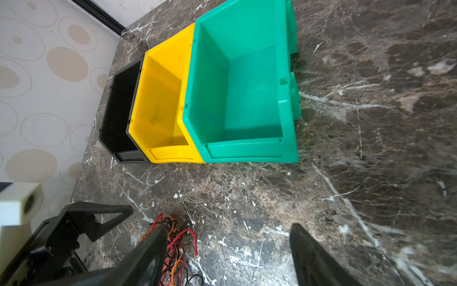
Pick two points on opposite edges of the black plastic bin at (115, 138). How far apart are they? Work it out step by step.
Physical span ≈ 18.2 cm
Opposite edges: (119, 70), (125, 162)
Span in pixels = √((125 − 119)² + (162 − 70)²) = 92 px
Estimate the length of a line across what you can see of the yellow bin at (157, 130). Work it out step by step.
Physical span ≈ 18.3 cm
Opposite edges: (158, 44), (167, 162)
Span in pixels = √((167 − 158)² + (162 − 44)²) = 118 px
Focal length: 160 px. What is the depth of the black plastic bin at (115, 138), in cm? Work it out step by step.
Distance from the camera = focal length × physical span ÷ span in pixels = 160 × 18.2 ÷ 92 = 31.7 cm
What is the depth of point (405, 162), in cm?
14.0
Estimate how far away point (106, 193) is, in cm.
41.2
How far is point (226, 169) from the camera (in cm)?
23.5
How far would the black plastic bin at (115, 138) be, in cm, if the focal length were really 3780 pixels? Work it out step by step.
Distance from the camera = focal length × physical span ÷ span in pixels = 3780 × 18.2 ÷ 92 = 747.8 cm
